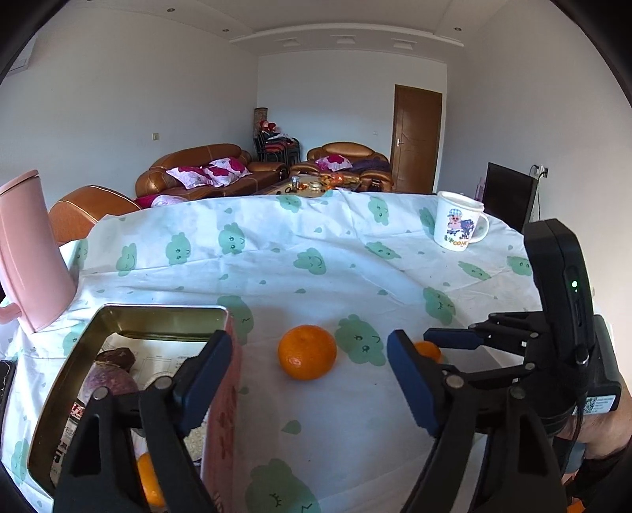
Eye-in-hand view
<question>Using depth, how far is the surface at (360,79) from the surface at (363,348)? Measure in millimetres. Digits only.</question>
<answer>4637</answer>
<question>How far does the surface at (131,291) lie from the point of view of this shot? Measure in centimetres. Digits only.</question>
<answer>25.8</answer>
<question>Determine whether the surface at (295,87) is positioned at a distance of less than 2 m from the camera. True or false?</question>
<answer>false</answer>
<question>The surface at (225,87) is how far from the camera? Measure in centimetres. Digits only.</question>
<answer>287.5</answer>
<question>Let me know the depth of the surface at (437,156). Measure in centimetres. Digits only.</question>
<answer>355.1</answer>
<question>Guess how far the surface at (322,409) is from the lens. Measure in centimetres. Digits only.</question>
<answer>16.1</answer>
